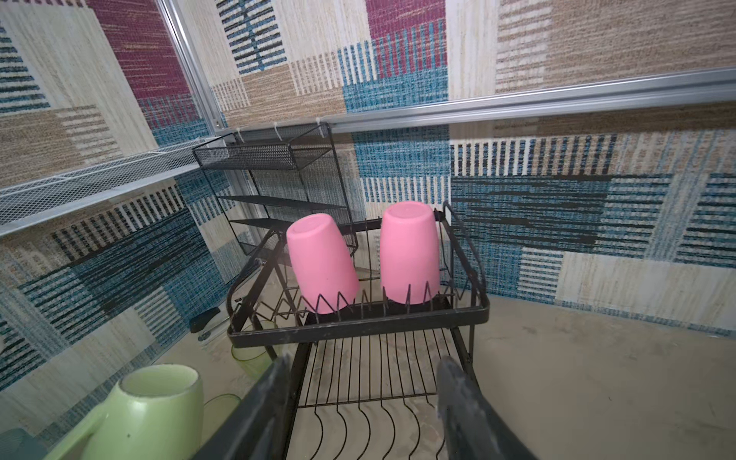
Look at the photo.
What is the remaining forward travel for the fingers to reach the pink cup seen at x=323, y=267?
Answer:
About 20.0 cm
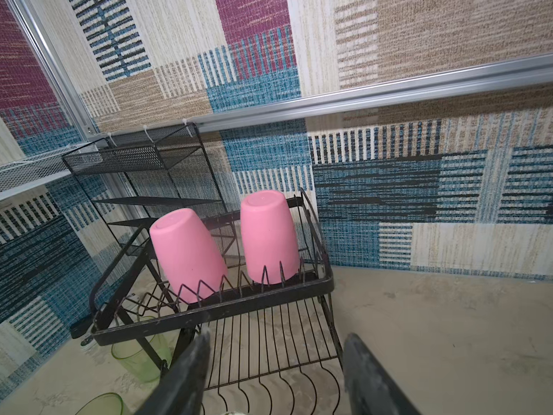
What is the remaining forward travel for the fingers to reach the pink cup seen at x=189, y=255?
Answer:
About 19.5 cm
